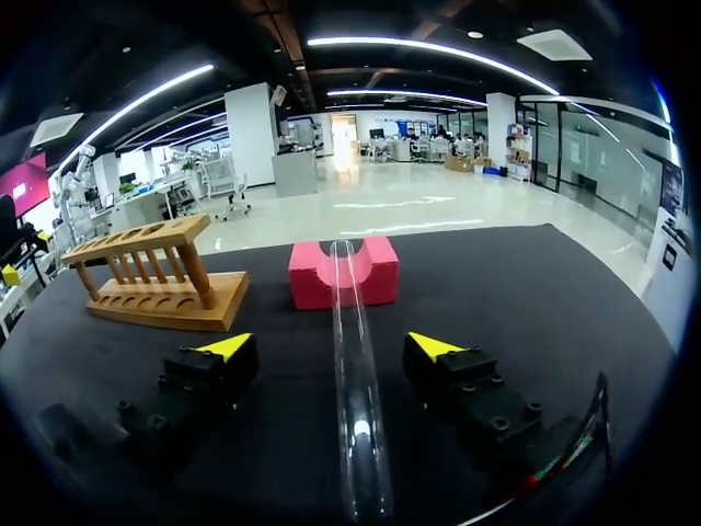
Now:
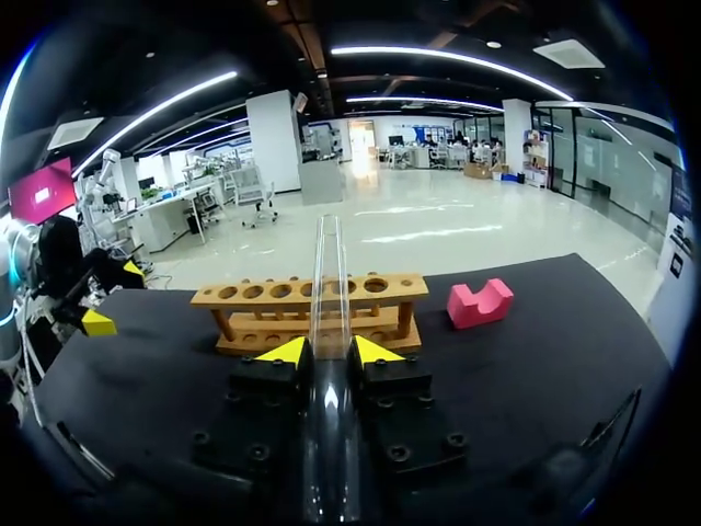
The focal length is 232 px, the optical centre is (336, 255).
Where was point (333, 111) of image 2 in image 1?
[314, 105]
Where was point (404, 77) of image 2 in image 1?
[385, 69]
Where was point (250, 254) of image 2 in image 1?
[219, 247]
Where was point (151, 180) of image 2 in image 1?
[133, 175]
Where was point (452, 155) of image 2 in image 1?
[434, 148]
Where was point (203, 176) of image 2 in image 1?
[180, 171]
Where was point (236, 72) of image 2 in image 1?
[212, 65]
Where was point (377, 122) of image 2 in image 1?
[359, 116]
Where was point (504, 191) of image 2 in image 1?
[486, 184]
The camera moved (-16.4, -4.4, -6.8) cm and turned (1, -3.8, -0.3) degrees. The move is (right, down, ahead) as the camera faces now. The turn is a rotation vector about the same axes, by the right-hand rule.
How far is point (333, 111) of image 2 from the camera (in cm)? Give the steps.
Same point in image 1: (314, 105)
Lens distortion: too large to triangulate
Depth: about 528.0 cm
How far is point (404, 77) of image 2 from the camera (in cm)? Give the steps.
Same point in image 1: (385, 69)
Lens distortion: too large to triangulate
Depth: about 373.7 cm
